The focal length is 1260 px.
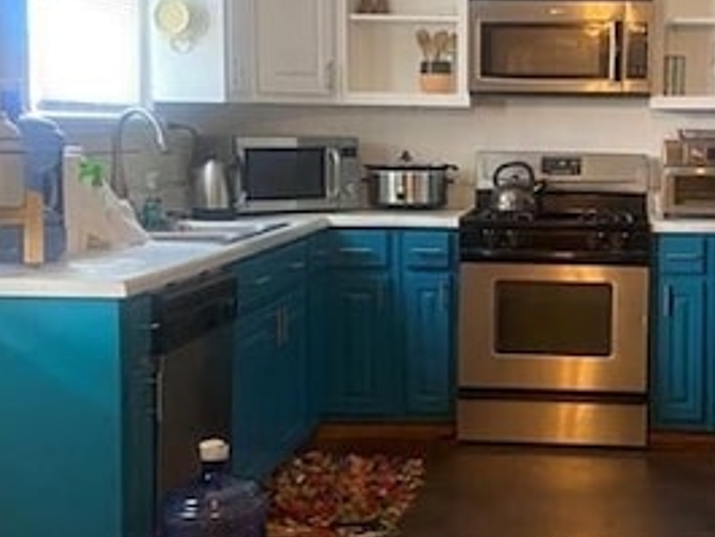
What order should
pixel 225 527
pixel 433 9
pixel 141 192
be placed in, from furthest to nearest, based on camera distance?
pixel 433 9
pixel 141 192
pixel 225 527

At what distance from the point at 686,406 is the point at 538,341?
24.2 inches

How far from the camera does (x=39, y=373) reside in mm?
2993

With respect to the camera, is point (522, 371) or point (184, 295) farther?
point (522, 371)

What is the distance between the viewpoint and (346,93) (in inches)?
204

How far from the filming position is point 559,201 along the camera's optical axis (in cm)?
514

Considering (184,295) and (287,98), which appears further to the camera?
(287,98)

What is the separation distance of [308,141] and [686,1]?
1650mm

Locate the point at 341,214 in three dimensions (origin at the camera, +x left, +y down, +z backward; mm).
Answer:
(57, -209, -4904)

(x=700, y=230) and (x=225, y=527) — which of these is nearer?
(x=225, y=527)

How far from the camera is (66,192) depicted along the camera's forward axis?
3474 millimetres

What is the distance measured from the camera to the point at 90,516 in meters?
3.02

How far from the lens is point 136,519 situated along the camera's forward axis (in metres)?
3.09

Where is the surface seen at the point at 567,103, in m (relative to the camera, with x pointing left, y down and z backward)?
(-0.89, -0.70, -5.25)

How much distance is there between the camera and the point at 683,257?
4579 millimetres

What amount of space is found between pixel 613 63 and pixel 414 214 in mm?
990

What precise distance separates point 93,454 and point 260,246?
1155mm

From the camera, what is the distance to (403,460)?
4.62 metres

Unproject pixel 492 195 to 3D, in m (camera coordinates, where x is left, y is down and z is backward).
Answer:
(-0.55, -0.30, -5.09)

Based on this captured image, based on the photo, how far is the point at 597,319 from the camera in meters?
4.66

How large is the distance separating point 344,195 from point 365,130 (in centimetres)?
46

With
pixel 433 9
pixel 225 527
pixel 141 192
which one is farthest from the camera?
pixel 433 9

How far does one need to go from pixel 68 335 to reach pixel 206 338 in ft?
1.82
